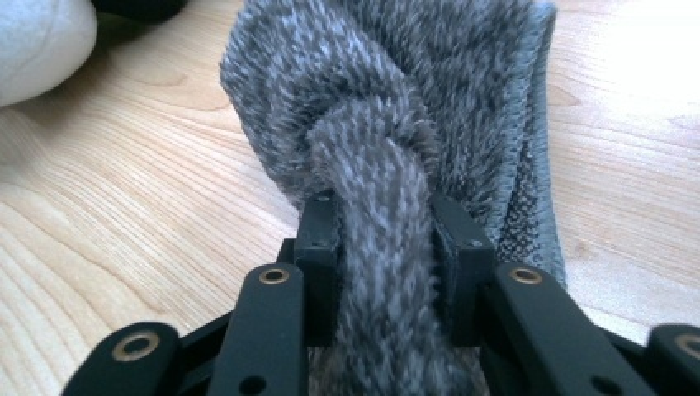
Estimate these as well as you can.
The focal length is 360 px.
Distance, the grey fuzzy cloth near 397,108 to the spot at pixel 18,73? Answer: Around 0.197 m.
Distance, the spot at pixel 463,98 to the spot at pixel 32,221? Answer: Around 0.212 m.
Distance, the spot at pixel 420,347 to the spot at pixel 342,319? Answer: Around 0.016 m.
Distance, the spot at pixel 37,68 to the spot at pixel 433,160? Answer: Around 0.206 m.
Let me know the depth of the grey fuzzy cloth near 397,108. Answer: Around 0.085 m.
depth from camera for the spot at pixel 342,319 Answer: Around 0.073 m.
Which of the spot at pixel 32,221 or the spot at pixel 420,347 is the shorter distance from the camera? Answer: The spot at pixel 420,347.
